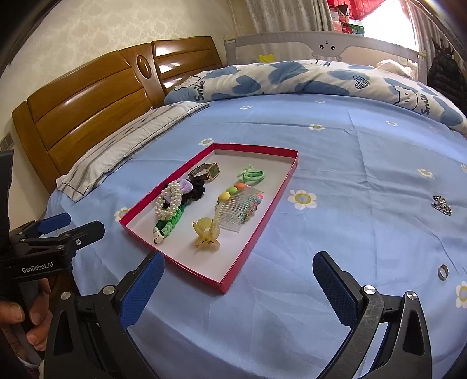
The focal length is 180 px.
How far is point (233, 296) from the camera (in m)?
0.17
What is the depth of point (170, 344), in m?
0.13
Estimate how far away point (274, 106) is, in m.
0.64
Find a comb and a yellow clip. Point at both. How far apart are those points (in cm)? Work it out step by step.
Comb: at (236, 211), depth ≈ 25.4 cm
Yellow clip: at (206, 235), depth ≈ 21.4 cm
Difference across the image ≈ 4.5 cm
Depth difference = 25.4 − 21.4 = 4.0 cm
Total distance = √(difference across the image² + depth difference²) = √(4.5² + 4.0²) = 6.0 cm
